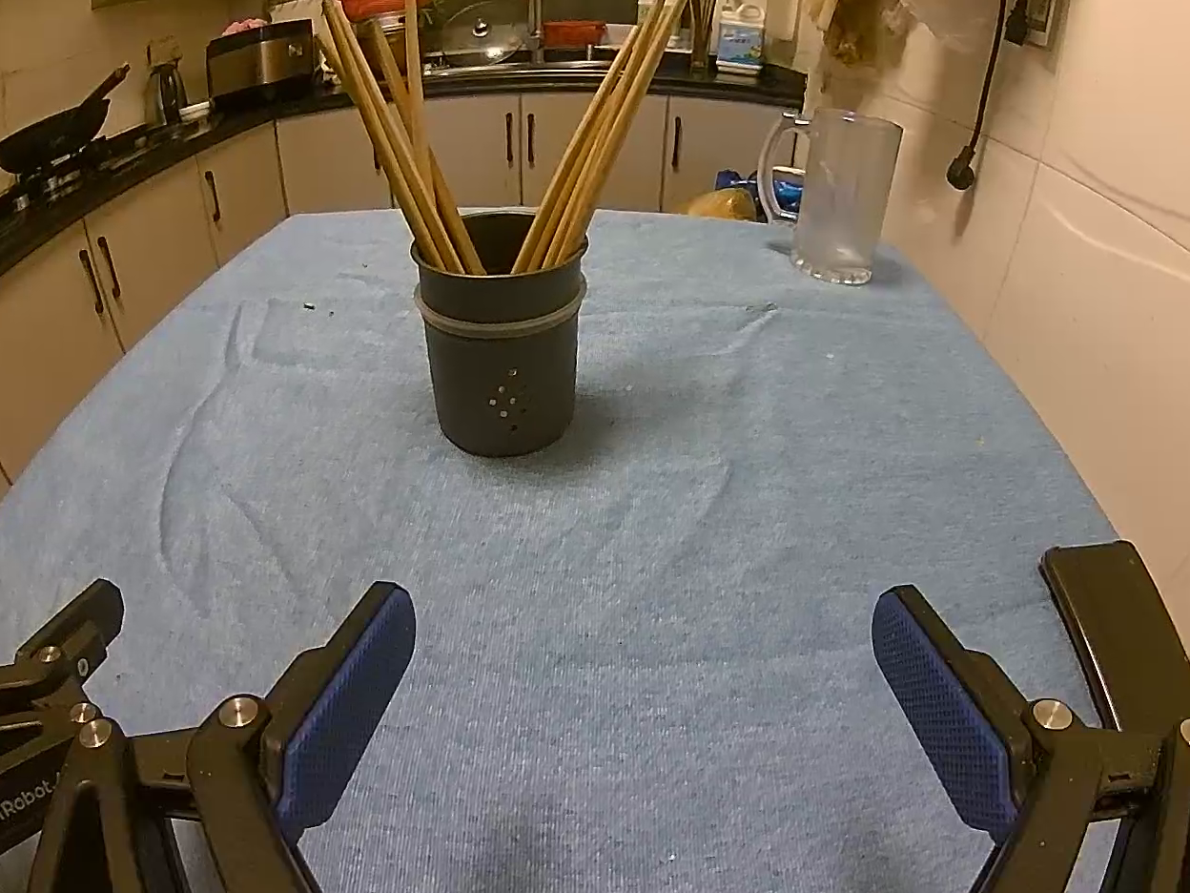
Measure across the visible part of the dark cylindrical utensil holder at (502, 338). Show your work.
True span ≈ 7.0 cm
Edges: (426, 340), (577, 327)
Apparent span = √((577 - 426)² + (340 - 327)²) = 152 px
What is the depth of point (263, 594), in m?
0.205
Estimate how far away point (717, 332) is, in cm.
40.0
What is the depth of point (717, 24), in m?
1.487
